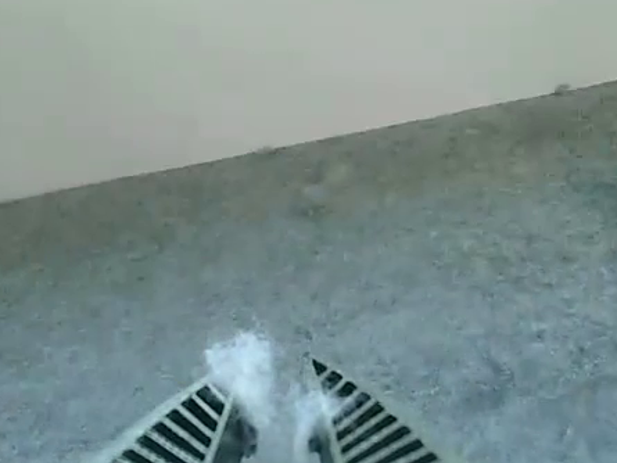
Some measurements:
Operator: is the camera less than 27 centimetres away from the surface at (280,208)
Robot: no
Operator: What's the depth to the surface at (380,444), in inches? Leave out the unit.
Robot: 4.0
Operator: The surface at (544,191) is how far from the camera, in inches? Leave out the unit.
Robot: 17.9
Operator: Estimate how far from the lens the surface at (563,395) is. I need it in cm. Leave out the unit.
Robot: 32.2
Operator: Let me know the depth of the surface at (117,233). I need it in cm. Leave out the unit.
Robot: 50.7
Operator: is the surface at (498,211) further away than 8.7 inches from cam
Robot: yes
